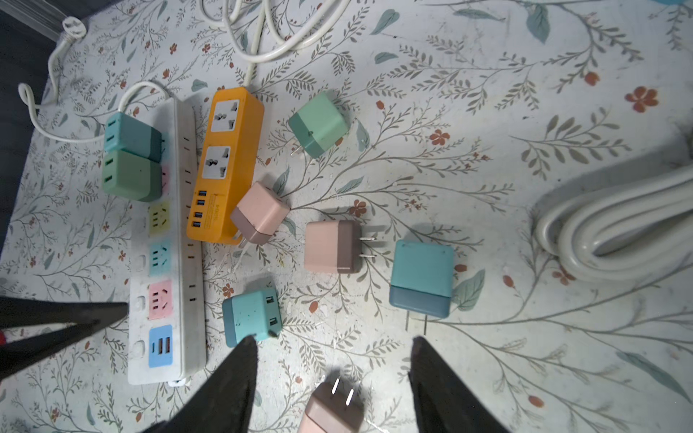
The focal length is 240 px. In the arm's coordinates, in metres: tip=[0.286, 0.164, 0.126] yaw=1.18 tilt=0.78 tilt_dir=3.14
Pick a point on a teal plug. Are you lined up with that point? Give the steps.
Teal plug: at (131, 136)
Going straight down, the gripper lands at: (386, 312)
Offset right in the image ≈ -0.257 m
Offset up in the image ≈ 0.164 m
Image right, in the arm's axes = (cos(yaw), sin(yaw)) = (cos(1.18), sin(1.18)) = (0.381, 0.925)
Image up, in the arm's axes = (-sin(yaw), cos(yaw)) = (-0.925, 0.381)
Move = offset right * image right + offset up * image up = -0.257 * (0.381, 0.925) + 0.164 * (-0.925, 0.381) = (-0.250, -0.175) m
New position = tip + move = (0.286, 0.164) + (-0.250, -0.175) = (0.036, -0.011) m
Length of the move = sqrt((-0.250)^2 + (-0.175)^2) = 0.305 m
Lined up (within 0.02 m)? 0.305 >= 0.02, so no
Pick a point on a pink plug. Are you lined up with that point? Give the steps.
Pink plug: at (333, 409)
Going straight down, the gripper lands at: (386, 312)
Offset right in the image ≈ -0.038 m
Offset up in the image ≈ -0.063 m
Image right, in the arm's axes = (cos(yaw), sin(yaw)) = (cos(1.18), sin(1.18)) = (0.381, 0.925)
Image up, in the arm's axes = (-sin(yaw), cos(yaw)) = (-0.925, 0.381)
Move = offset right * image right + offset up * image up = -0.038 * (0.381, 0.925) + (-0.063) * (-0.925, 0.381) = (0.044, -0.059) m
New position = tip + move = (0.286, 0.164) + (0.044, -0.059) = (0.330, 0.105) m
Length of the move = sqrt(0.044^2 + (-0.059)^2) = 0.074 m
Lined up (within 0.02 m)? 0.074 >= 0.02, so no
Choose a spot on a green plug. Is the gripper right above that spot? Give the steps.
Green plug: at (131, 176)
Going straight down, the gripper lands at: (386, 312)
Offset right in the image ≈ -0.249 m
Offset up in the image ≈ 0.120 m
Image right, in the arm's axes = (cos(yaw), sin(yaw)) = (cos(1.18), sin(1.18)) = (0.381, 0.925)
Image up, in the arm's axes = (-sin(yaw), cos(yaw)) = (-0.925, 0.381)
Move = offset right * image right + offset up * image up = -0.249 * (0.381, 0.925) + 0.120 * (-0.925, 0.381) = (-0.206, -0.185) m
New position = tip + move = (0.286, 0.164) + (-0.206, -0.185) = (0.080, -0.021) m
Length of the move = sqrt((-0.206)^2 + (-0.185)^2) = 0.277 m
Lined up (within 0.02 m)? 0.277 >= 0.02, so no
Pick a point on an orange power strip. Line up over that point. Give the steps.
Orange power strip: at (224, 165)
Going straight down, the gripper lands at: (386, 312)
Offset right in the image ≈ -0.156 m
Offset up in the image ≈ 0.132 m
Image right, in the arm's axes = (cos(yaw), sin(yaw)) = (cos(1.18), sin(1.18)) = (0.381, 0.925)
Image up, in the arm's axes = (-sin(yaw), cos(yaw)) = (-0.925, 0.381)
Move = offset right * image right + offset up * image up = -0.156 * (0.381, 0.925) + 0.132 * (-0.925, 0.381) = (-0.182, -0.094) m
New position = tip + move = (0.286, 0.164) + (-0.182, -0.094) = (0.104, 0.070) m
Length of the move = sqrt((-0.182)^2 + (-0.094)^2) = 0.205 m
Lined up already (within 0.02 m)? 0.205 >= 0.02, so no
